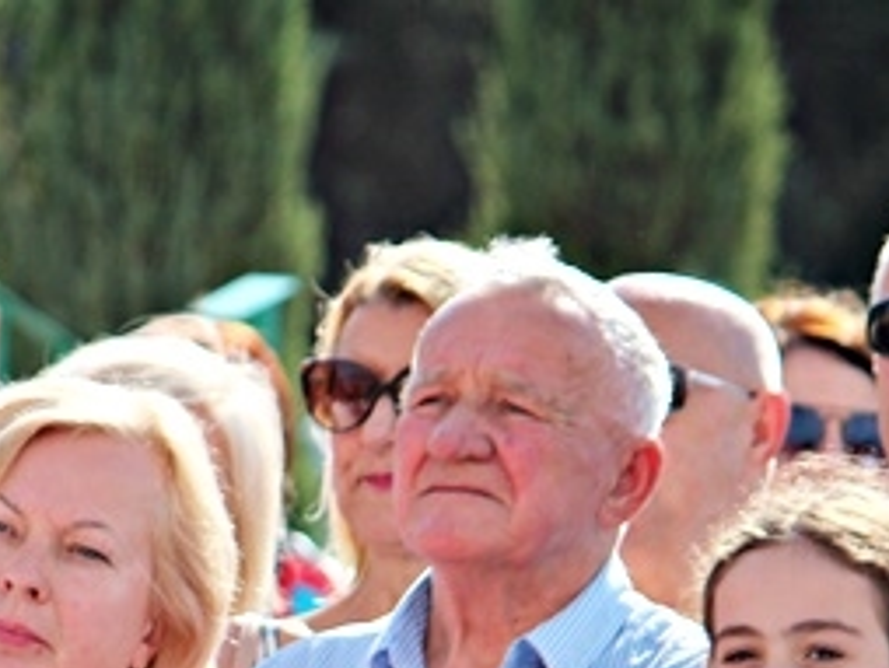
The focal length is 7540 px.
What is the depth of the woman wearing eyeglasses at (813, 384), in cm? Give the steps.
Edge pixels: (805, 288), (831, 452)
Real size ≈ 30.9 cm
Size in pixels = √((831 − 805)² + (452 − 288)²) = 166 px
Distance = focal length × real size / size in pixels = 7540 × 30.9 / 166 = 1403.5 cm
